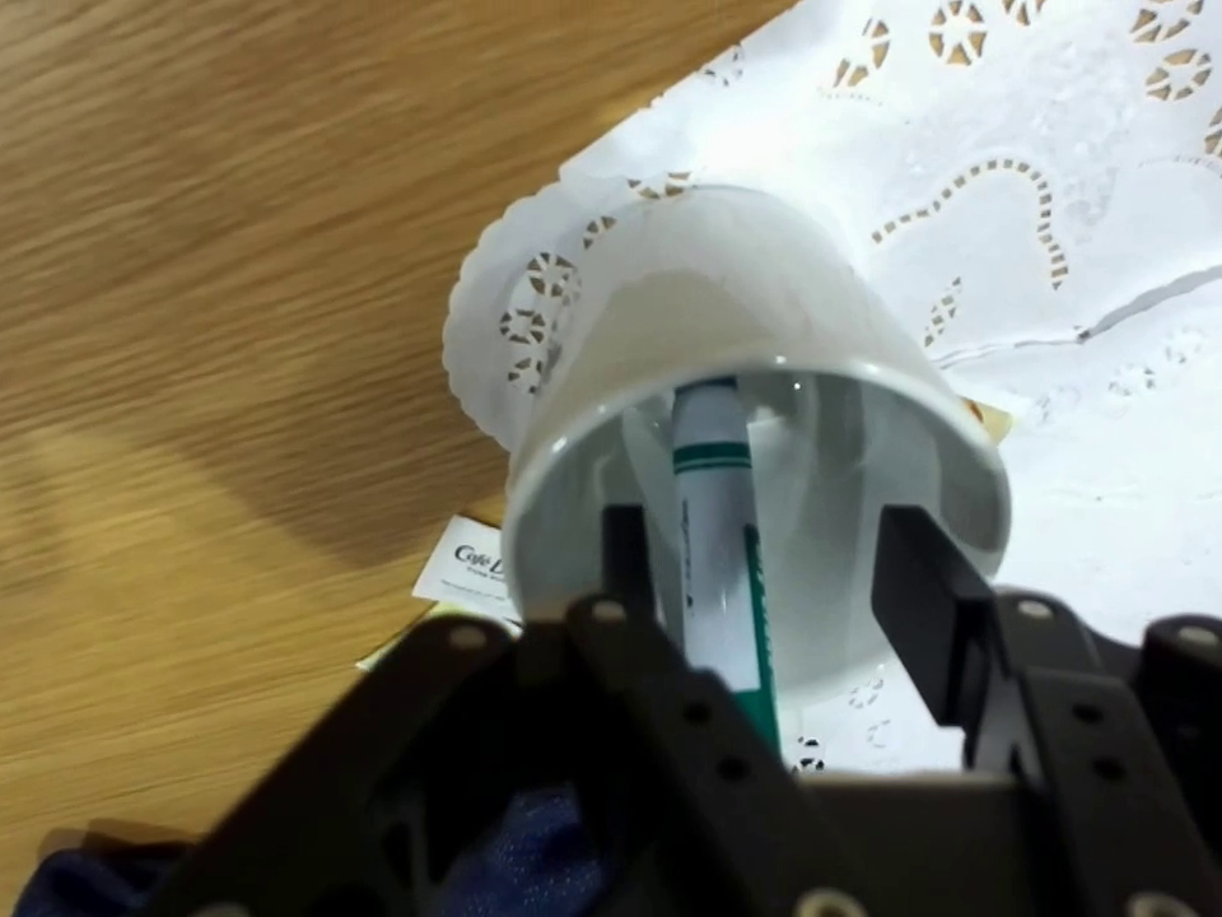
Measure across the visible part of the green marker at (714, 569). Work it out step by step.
Real size ~ 1.7 cm
Edges: (680, 573), (761, 564)
Apparent size = sqrt((761 - 680)**2 + (573 - 564)**2) = 81 px
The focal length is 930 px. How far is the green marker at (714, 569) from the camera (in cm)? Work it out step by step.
Depth = focal length * real size / apparent size = 930 * 1.7 / 81 = 19.5 cm
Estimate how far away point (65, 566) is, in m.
0.301
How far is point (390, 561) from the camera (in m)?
0.303
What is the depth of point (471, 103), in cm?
21.0
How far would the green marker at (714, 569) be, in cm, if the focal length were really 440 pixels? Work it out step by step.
Depth = focal length * real size / apparent size = 440 * 1.7 / 81 = 9.2 cm
